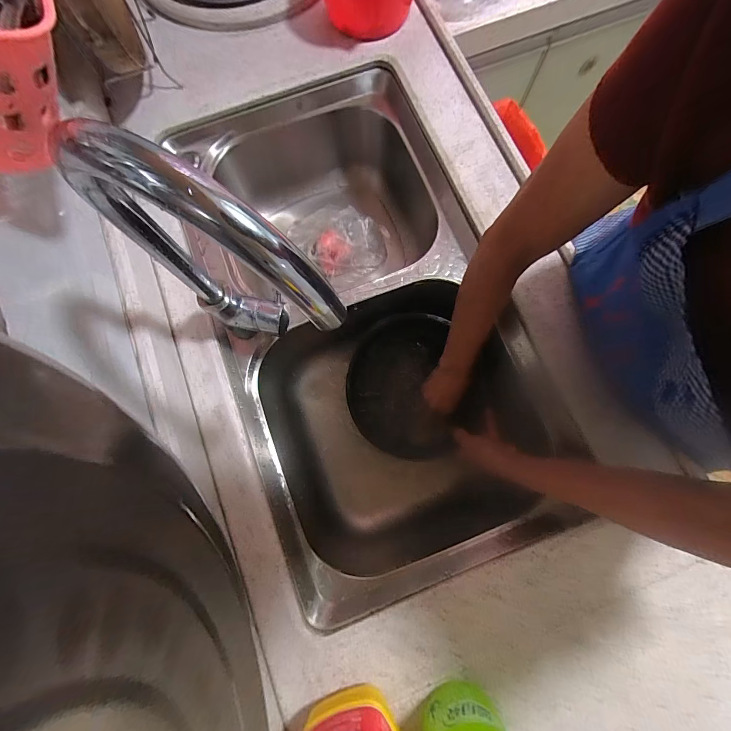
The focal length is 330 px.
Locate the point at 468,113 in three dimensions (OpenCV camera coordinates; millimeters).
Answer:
(162, -397, 527)

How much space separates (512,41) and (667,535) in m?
0.884

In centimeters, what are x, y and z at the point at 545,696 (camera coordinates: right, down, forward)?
(19.6, 36.2, 36.5)

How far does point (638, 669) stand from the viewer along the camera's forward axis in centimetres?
37.1

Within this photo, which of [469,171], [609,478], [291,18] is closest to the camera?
[609,478]

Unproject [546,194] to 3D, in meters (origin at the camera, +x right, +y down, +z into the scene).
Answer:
(0.155, -0.147, 0.286)

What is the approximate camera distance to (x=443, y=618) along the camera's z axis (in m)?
0.380

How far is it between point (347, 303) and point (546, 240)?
0.912 ft

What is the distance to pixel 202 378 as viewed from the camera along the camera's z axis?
1.457 ft

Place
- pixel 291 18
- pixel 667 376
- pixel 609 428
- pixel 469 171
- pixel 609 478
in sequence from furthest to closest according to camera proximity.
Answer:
pixel 291 18 → pixel 469 171 → pixel 609 428 → pixel 609 478 → pixel 667 376

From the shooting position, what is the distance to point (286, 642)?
381 millimetres

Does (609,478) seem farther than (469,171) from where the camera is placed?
No

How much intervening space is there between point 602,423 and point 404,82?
593 millimetres

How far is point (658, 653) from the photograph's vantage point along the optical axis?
0.372 metres

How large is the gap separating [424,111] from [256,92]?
272 millimetres

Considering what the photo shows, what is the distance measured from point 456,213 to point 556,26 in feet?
1.707

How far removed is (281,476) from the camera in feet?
1.499

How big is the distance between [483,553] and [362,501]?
231mm

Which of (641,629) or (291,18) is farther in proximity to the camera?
(291,18)

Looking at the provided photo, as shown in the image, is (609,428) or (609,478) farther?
(609,428)

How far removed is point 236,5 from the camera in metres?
0.562

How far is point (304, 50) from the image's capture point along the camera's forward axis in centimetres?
54.9

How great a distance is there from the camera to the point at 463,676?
369 mm
